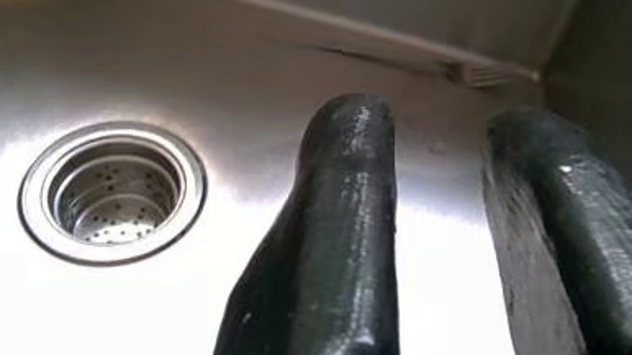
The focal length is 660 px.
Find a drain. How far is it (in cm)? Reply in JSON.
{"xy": [110, 193], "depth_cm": 41.7}
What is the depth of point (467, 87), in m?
0.518
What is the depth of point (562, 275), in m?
0.063
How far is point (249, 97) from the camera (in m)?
0.477
